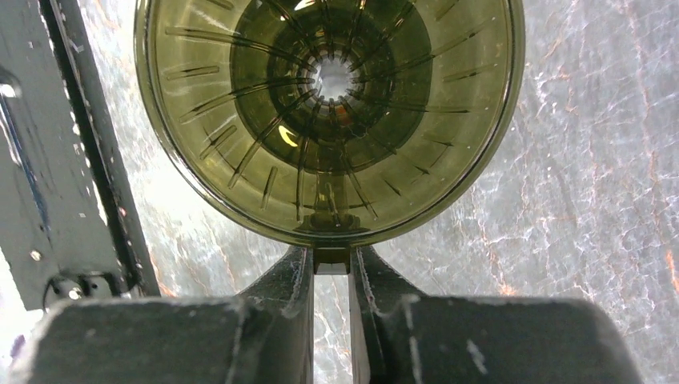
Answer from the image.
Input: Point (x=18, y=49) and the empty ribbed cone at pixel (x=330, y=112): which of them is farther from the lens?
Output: Point (x=18, y=49)
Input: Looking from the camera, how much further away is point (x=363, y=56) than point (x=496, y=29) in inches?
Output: Around 2.1 inches
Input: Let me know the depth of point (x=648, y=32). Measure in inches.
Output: Around 12.0 inches
